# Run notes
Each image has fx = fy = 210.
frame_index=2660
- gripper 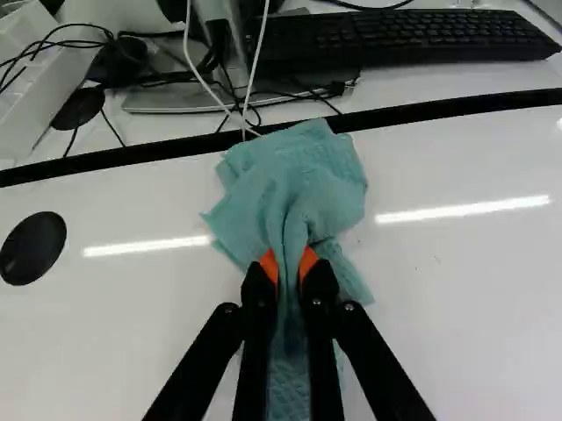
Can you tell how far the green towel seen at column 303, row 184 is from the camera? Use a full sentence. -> The green towel seen at column 303, row 184 is at a depth of 0.187 m.
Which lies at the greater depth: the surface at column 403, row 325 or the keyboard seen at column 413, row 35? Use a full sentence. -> Comparing the keyboard seen at column 413, row 35 and the surface at column 403, row 325, the more distant object is the keyboard seen at column 413, row 35.
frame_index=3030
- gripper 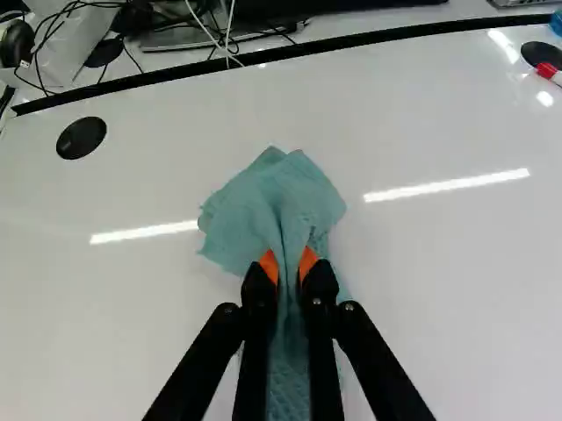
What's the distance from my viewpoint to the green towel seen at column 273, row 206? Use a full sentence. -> The green towel seen at column 273, row 206 appears at a camera distance of 0.176 m.
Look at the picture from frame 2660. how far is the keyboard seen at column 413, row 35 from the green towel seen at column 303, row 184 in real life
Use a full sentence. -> The green towel seen at column 303, row 184 and the keyboard seen at column 413, row 35 are 0.290 m apart.
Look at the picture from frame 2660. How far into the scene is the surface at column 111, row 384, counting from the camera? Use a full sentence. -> Seen from the camera, the surface at column 111, row 384 lies at a depth of 0.179 m.
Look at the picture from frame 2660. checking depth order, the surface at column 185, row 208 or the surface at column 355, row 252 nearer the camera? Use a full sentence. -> Comparing the surface at column 185, row 208 and the surface at column 355, row 252, the smaller distance from the camera belongs to the surface at column 355, row 252.
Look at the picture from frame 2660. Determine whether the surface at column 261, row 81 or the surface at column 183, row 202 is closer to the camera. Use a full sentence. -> Of the surface at column 183, row 202 and the surface at column 261, row 81, the one nearer the lens is the surface at column 183, row 202.
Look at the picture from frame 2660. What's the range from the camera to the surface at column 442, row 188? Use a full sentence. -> The surface at column 442, row 188 sits 0.231 m from the camera.
